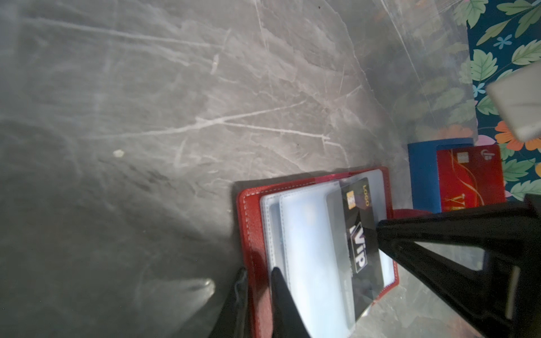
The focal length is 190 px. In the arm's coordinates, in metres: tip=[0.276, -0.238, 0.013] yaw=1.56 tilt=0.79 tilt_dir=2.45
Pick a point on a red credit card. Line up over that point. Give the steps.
Red credit card: pixel (470, 173)
Spot straight below the gripper: (264, 275)
Offset right in the image: about 0.231 m
Offset up in the image: about 0.057 m
Image right, in the arm's axes = (cos(yaw), sin(yaw)) = (cos(1.56), sin(1.56)) = (0.011, 1.000)
Image up, in the arm's axes = (-sin(yaw), cos(yaw)) = (-1.000, 0.011)
Move = offset right * image right + offset up * image up = 0.231 * (0.011, 1.000) + 0.057 * (-1.000, 0.011) = (-0.054, 0.232) m
Goal = tip + move = (0.276, -0.238) + (-0.054, 0.232) = (0.222, -0.006) m
Length of the move = sqrt((-0.054)^2 + 0.232^2) = 0.238 m
Lined up before moving (within 0.02 m)? 0.238 >= 0.02, so no
